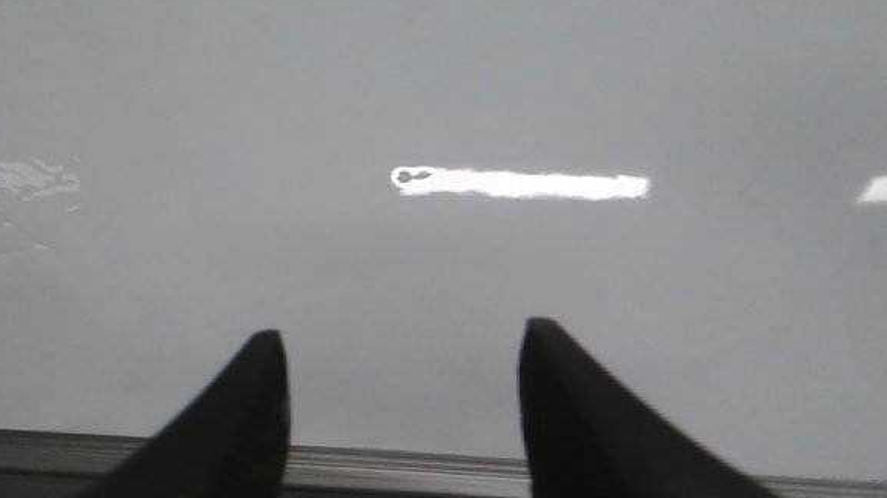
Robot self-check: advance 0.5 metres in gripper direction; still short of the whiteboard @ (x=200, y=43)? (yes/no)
no

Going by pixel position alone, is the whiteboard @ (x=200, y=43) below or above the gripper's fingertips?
above

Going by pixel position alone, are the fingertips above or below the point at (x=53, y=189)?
below

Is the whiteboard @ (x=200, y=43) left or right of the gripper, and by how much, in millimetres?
96 millimetres left

